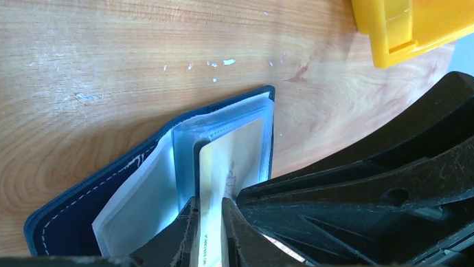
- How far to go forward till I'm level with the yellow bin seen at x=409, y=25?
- 12.9 centimetres
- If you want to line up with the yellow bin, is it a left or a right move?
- Right
